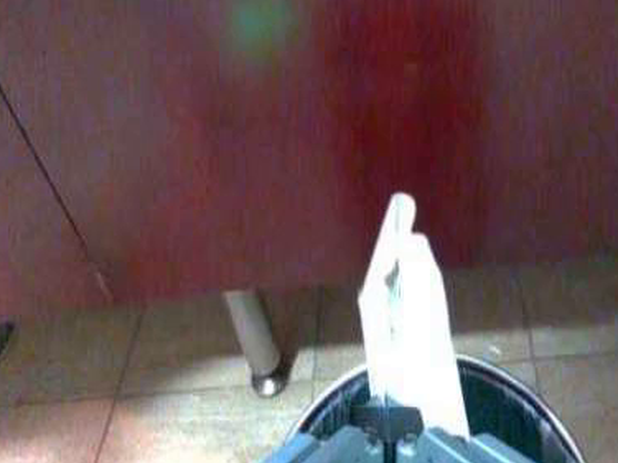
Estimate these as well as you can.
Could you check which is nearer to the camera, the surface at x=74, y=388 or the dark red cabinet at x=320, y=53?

dark red cabinet at x=320, y=53

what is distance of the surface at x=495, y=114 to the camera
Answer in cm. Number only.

47.0

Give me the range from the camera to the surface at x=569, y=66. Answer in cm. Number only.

43.8

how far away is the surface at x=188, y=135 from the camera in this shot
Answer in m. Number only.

0.513

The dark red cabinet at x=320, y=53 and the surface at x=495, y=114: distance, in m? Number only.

0.161

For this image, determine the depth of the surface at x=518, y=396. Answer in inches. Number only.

16.5

